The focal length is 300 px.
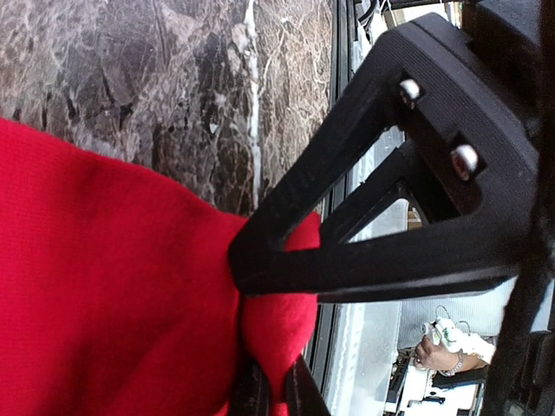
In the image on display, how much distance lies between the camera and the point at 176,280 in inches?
2.83

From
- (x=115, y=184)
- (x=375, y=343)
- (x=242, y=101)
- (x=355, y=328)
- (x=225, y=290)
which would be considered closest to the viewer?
(x=115, y=184)

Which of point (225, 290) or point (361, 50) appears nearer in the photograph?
point (225, 290)

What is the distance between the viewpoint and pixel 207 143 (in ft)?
0.30

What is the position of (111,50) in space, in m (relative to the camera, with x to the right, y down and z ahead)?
(-0.040, -0.040, 0.060)

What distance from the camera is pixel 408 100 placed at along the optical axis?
0.208ft

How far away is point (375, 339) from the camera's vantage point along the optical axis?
32.3 centimetres

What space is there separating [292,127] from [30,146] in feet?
0.40

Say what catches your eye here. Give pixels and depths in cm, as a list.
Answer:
- red sock [114, 295]: 5.8 cm
- counter [157, 78]: 7.4 cm

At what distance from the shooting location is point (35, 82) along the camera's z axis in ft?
0.15

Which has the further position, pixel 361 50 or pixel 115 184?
pixel 361 50

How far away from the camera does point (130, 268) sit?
6.2cm

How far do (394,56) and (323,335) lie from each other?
16.5 cm

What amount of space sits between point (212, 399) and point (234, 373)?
11mm

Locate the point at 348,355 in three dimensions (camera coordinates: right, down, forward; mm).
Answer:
(64, 121, 220)

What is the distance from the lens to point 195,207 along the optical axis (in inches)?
3.13

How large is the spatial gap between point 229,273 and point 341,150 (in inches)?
1.87

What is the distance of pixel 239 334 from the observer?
84 mm
